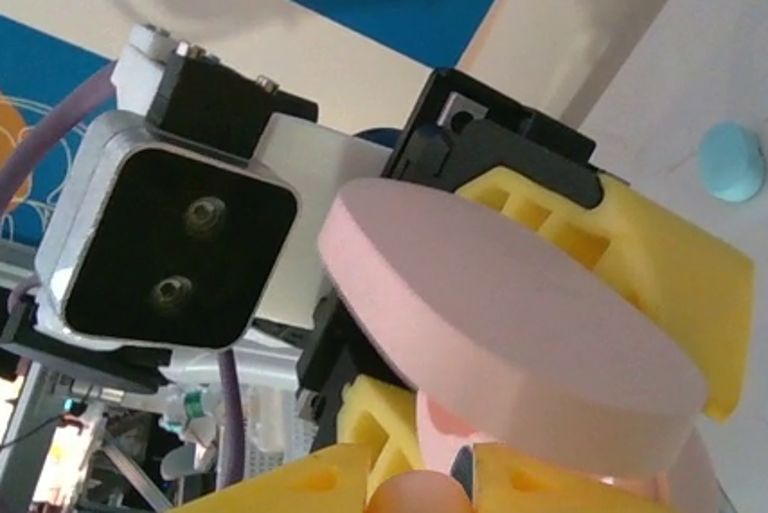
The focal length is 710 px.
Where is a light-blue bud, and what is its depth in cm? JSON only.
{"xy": [729, 162], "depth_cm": 49.3}
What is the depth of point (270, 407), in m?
0.642
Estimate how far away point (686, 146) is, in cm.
57.2
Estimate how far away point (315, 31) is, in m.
0.672
